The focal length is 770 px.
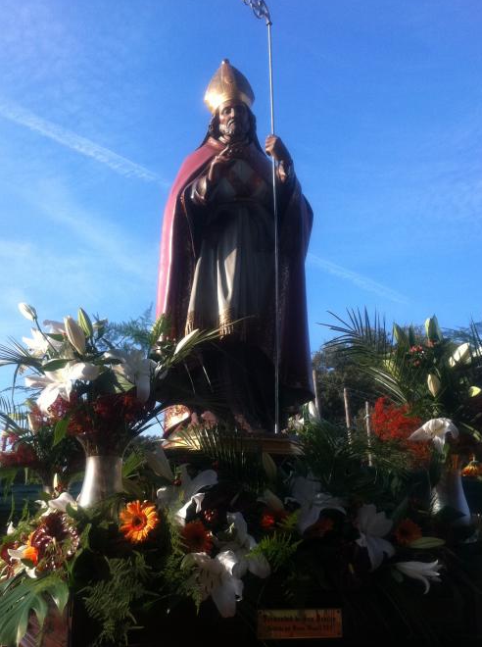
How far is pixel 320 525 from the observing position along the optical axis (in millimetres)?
3260

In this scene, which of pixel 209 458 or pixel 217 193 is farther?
pixel 217 193

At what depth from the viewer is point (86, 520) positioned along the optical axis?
10.4 feet

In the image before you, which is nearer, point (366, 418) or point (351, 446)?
point (351, 446)

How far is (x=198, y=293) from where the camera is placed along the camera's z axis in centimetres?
562

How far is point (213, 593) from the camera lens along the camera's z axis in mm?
2922

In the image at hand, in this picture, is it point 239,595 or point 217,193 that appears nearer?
point 239,595

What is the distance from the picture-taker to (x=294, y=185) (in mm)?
5787

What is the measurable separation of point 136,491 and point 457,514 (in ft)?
5.36

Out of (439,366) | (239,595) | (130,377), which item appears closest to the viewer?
(239,595)

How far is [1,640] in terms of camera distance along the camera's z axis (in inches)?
109

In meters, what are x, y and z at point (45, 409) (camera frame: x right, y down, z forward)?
(-0.88, 0.38, 3.44)

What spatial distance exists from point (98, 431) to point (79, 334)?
1.48ft

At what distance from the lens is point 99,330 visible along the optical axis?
372 cm

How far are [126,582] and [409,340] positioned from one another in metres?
2.71

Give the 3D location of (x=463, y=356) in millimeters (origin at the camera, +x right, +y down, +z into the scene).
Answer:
(1353, 199, 4687)

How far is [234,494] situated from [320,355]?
19762 mm

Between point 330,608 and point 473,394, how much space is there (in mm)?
1865

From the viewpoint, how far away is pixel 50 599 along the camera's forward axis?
9.87 feet

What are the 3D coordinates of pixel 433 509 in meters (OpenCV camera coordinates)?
(1.00, 0.97, 4.02)

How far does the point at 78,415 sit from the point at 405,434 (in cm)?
201

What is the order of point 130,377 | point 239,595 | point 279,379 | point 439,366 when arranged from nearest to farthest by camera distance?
point 239,595 → point 130,377 → point 439,366 → point 279,379

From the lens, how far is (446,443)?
4327mm
